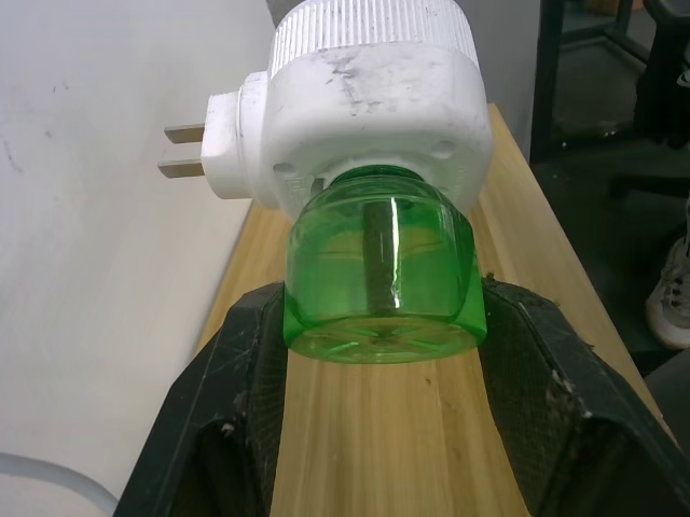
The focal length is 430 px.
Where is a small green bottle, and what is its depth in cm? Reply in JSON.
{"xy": [384, 282], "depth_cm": 7.4}
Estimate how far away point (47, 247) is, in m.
0.203
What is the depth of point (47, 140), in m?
0.213
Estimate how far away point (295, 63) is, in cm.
8.6
